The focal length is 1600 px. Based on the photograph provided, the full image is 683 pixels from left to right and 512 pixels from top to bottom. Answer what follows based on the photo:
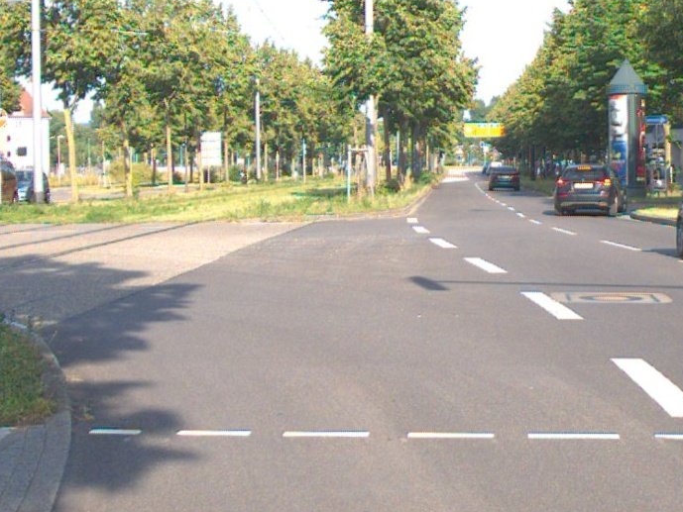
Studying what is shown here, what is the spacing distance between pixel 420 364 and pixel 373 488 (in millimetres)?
4330

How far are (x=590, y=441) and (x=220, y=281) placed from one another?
11152mm

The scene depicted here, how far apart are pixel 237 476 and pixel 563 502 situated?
66.5 inches

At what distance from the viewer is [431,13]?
5803 centimetres

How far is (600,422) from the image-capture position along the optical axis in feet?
30.6

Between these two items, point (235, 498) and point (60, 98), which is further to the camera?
point (60, 98)

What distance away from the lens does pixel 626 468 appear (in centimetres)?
794

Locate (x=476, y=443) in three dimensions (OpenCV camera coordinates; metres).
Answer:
(0.73, 0.96, 8.68)

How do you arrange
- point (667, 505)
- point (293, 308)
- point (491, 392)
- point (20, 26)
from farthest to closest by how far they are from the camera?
point (20, 26), point (293, 308), point (491, 392), point (667, 505)

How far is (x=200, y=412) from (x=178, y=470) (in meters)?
1.91

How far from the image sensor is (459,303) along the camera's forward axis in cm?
1667

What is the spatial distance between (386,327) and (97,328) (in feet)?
8.30

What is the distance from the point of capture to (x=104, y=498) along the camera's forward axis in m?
7.39

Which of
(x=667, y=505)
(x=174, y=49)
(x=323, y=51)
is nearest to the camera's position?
(x=667, y=505)

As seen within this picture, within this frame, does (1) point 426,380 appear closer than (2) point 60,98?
Yes

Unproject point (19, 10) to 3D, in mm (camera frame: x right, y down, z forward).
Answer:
(-11265, -8209, 56741)

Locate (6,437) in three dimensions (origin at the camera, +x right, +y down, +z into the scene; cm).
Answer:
(-182, 94, 900)

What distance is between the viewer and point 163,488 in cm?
764

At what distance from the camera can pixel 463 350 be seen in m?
12.8

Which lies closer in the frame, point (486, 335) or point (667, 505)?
point (667, 505)

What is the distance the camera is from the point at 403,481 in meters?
7.72

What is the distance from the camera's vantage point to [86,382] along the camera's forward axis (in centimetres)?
1117

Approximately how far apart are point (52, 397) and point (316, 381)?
7.23 feet
